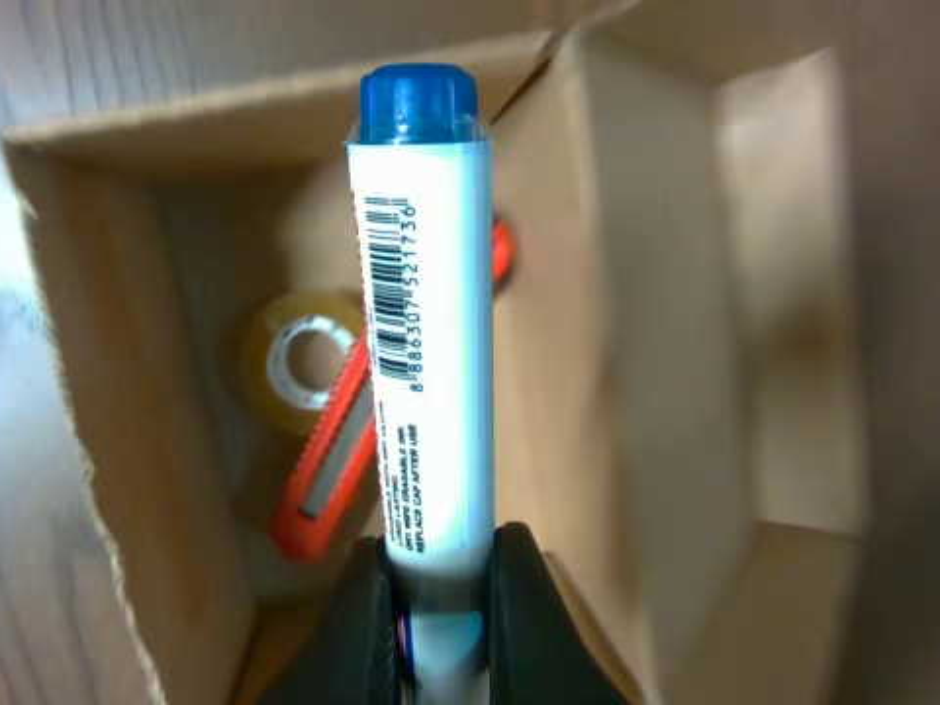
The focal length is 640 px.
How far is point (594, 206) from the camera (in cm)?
17.3
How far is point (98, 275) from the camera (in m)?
0.188
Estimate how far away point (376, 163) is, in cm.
6.4
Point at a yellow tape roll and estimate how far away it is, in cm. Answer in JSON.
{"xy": [308, 316], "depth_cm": 25.7}
